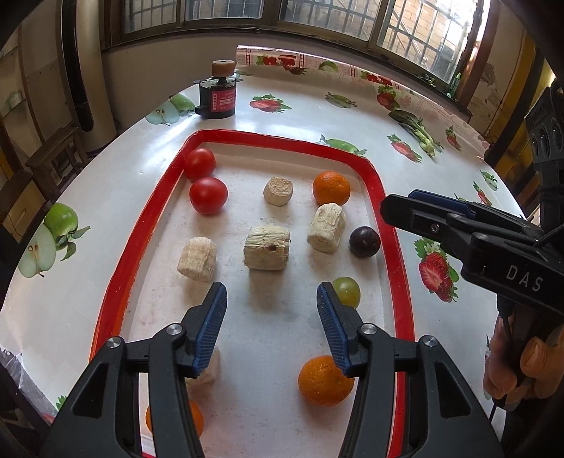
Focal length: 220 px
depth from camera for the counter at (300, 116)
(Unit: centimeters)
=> 33.2 cm
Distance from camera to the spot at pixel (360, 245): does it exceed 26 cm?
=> no
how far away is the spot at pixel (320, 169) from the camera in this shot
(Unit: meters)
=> 0.241 m
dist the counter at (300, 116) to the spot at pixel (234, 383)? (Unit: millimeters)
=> 372 mm
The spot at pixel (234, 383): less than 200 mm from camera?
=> yes
